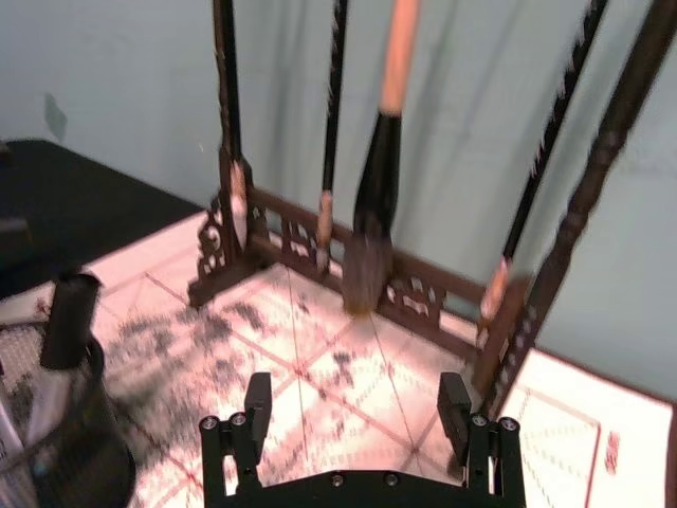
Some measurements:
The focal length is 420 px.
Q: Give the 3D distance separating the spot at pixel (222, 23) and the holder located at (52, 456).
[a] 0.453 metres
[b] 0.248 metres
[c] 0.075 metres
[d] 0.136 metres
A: b
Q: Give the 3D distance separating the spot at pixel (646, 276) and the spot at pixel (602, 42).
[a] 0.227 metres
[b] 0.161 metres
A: b
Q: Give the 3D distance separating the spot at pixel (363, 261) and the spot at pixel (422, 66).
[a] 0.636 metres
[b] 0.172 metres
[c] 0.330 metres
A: b
